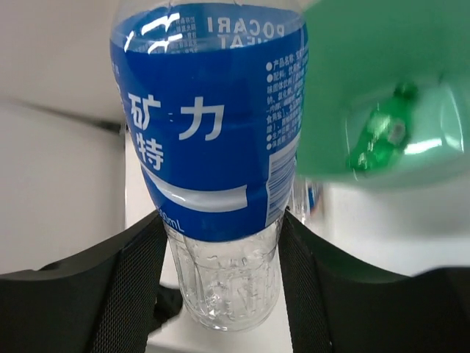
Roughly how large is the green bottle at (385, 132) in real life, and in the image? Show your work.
Real span ≈ 15.5 cm
Endpoints: (366, 170), (412, 83)
Span in pixels = √((412 - 366)² + (170 - 83)²) = 98 px
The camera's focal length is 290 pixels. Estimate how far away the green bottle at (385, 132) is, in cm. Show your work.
Distance from the camera = focal length · real span / span in pixels = 290 · 15.5 / 98 = 45.9 cm
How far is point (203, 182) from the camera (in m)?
0.092
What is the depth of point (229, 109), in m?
0.080
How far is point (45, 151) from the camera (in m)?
0.843
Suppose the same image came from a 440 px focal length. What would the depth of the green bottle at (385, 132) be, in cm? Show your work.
Distance from the camera = focal length · real span / span in pixels = 440 · 15.5 / 98 = 69.6 cm
